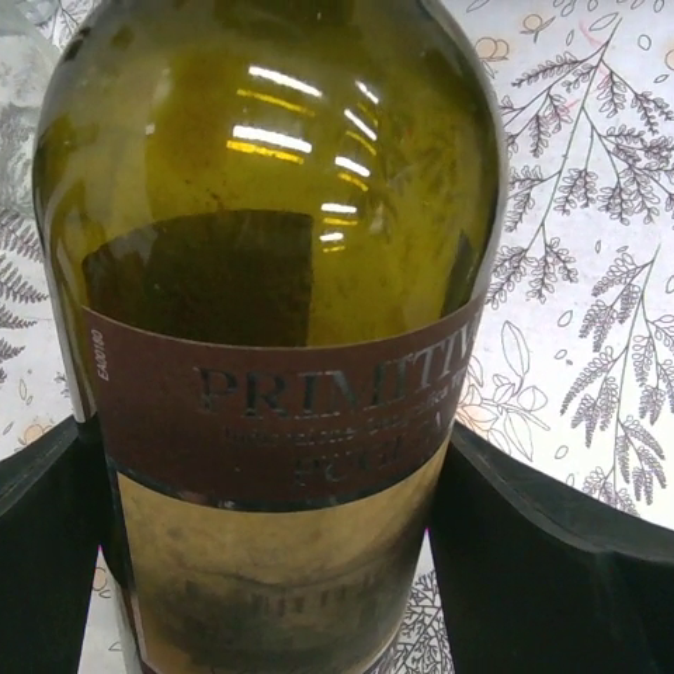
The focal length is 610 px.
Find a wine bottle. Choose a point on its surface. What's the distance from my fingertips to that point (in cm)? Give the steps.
Where the fingertips would meet: pixel (270, 419), depth ≈ 14.9 cm
Wine bottle: pixel (270, 176), depth ≈ 7.1 cm
Ahead = object depth − fingertip depth = 7.1 − 14.9 = -7.8 cm
Right of the fingertips ≈ 0.1 cm
Down from the fingertips ≈ -3.8 cm
Straight-line distance = √(ahead² + right² + down²) = √((-7.8)² + 0.1² + (-3.8)²) = 8.7 cm
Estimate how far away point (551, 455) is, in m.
0.211
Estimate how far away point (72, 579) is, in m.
0.111
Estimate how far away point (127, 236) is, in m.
0.076
